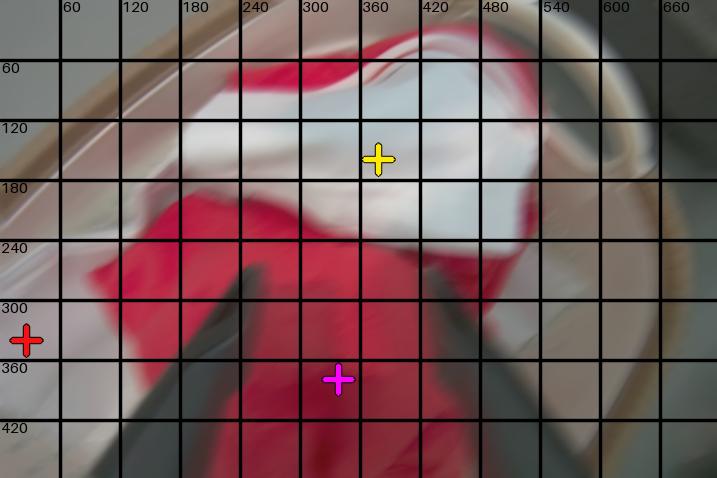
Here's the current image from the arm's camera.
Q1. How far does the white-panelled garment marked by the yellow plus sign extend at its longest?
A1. Roughly 125 millimetres

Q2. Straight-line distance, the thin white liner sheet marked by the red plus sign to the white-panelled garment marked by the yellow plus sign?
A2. Roughly 163 millimetres

